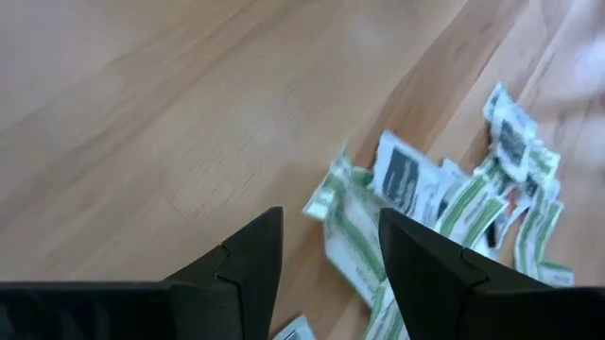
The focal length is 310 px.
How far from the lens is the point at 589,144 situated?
0.31m

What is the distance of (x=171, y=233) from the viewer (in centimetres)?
11.1

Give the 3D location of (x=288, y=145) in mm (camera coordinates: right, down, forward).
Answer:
(-7, -12, 137)

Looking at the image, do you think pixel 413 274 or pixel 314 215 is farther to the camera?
pixel 314 215

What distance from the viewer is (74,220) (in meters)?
0.10

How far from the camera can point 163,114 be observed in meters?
0.11

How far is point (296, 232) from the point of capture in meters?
0.14

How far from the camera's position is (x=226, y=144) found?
0.402 ft

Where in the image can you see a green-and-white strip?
(352, 227)

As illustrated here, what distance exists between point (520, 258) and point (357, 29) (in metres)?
0.20

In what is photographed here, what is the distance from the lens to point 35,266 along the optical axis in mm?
92

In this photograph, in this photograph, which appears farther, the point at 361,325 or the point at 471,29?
the point at 471,29

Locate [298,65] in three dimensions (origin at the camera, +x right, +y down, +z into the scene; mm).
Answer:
(-3, -49, 141)

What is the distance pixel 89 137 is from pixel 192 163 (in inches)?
1.32

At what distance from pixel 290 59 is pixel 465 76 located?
0.13 metres

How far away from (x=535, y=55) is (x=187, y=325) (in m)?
0.33

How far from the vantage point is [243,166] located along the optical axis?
0.413 ft

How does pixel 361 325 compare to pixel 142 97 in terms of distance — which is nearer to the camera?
pixel 142 97
